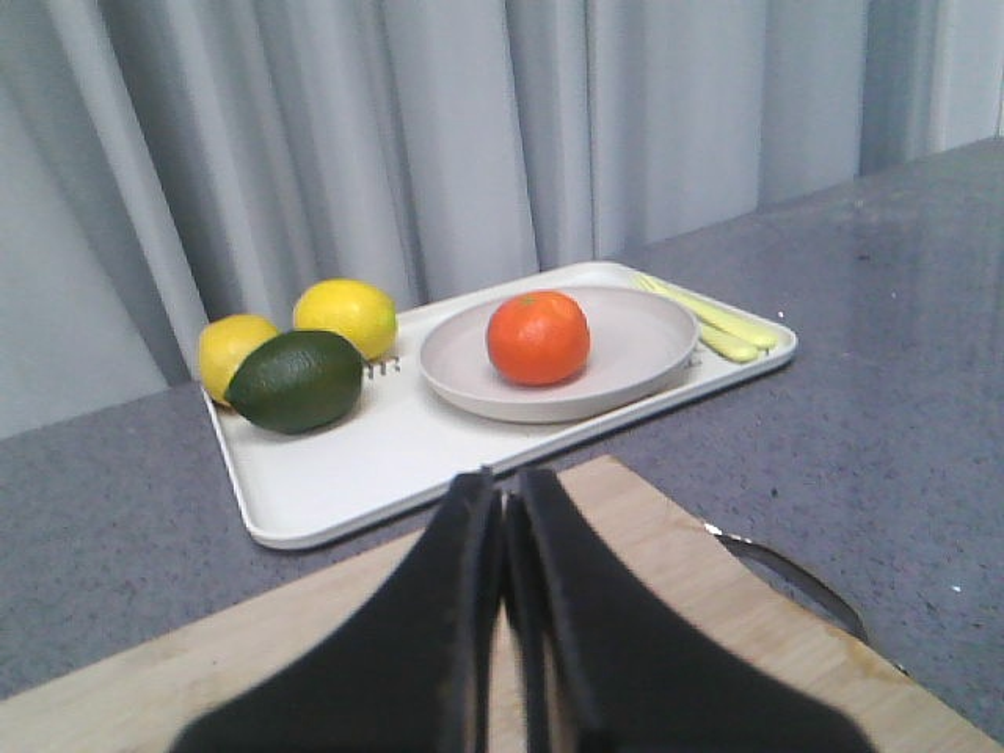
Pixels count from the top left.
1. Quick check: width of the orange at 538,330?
6.6 cm.
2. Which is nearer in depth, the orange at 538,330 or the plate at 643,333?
The orange.
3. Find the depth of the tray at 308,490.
43.4 cm.
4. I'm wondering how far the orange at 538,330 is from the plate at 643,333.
12.4 cm.
